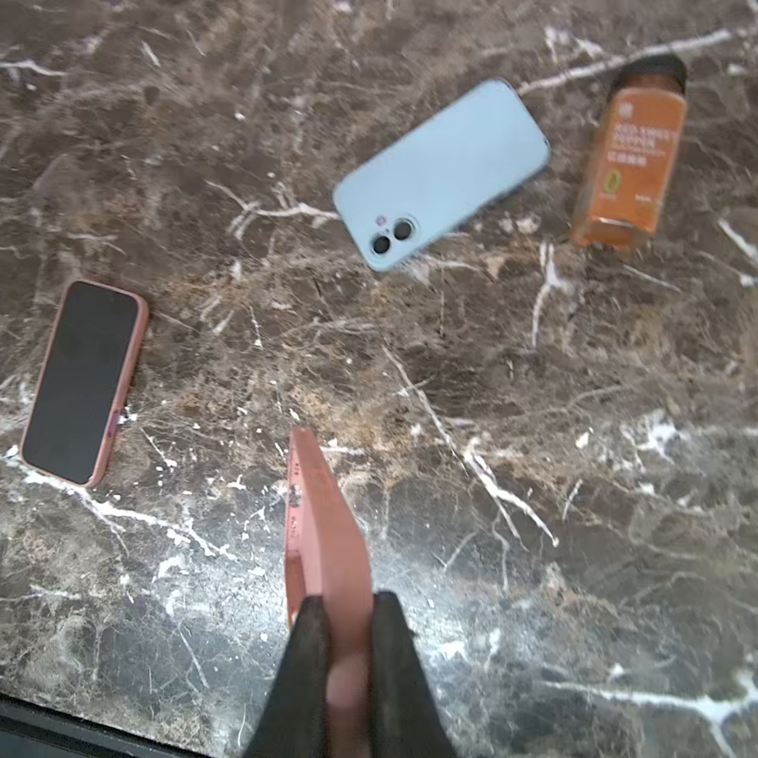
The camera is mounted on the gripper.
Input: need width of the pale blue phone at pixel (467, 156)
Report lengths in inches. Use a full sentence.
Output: The pale blue phone at pixel (467, 156) is roughly 2.9 inches across.
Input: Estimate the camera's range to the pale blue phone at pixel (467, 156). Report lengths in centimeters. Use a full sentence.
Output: From the lens, the pale blue phone at pixel (467, 156) is about 30.7 centimeters away.
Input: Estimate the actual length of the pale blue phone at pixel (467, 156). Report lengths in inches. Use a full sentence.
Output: The actual length of the pale blue phone at pixel (467, 156) is close to 5.9 inches.
